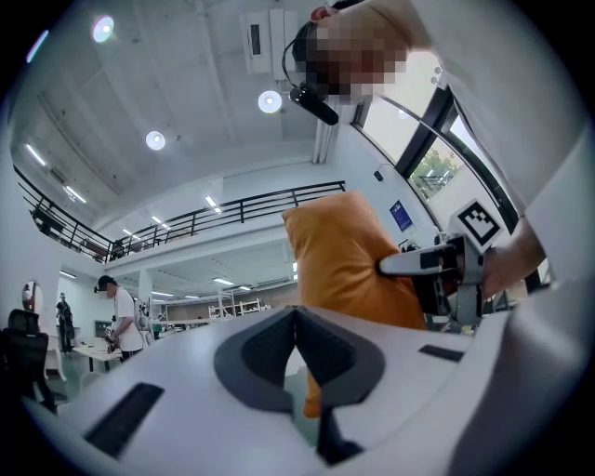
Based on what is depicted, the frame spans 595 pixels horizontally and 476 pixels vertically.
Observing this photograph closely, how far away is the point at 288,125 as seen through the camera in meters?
3.53

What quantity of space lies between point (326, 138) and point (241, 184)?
262.4 centimetres

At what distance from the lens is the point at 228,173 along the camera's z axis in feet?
11.75

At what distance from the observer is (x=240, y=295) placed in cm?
669.0

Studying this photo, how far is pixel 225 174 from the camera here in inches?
141.09

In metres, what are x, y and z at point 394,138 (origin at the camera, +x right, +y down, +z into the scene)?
(1.875, -1.922, 2.047)

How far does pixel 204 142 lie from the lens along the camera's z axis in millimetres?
3349

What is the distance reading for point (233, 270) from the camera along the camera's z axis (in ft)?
13.88

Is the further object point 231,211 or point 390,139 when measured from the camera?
point 231,211

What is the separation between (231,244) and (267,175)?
226.3 centimetres

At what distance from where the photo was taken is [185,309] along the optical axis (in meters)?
5.55

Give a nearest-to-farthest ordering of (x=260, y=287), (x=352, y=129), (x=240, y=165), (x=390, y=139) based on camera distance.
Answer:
(x=390, y=139) < (x=352, y=129) < (x=240, y=165) < (x=260, y=287)

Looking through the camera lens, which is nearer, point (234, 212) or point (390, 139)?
point (390, 139)

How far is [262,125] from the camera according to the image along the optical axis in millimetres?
3390

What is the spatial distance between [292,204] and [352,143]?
1.97m

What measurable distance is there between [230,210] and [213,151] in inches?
97.26

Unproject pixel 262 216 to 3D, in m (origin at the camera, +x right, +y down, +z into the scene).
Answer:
(-0.762, -0.473, 3.024)

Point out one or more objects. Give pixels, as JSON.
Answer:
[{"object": "pillow", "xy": [349, 260]}, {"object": "person", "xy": [119, 309]}]
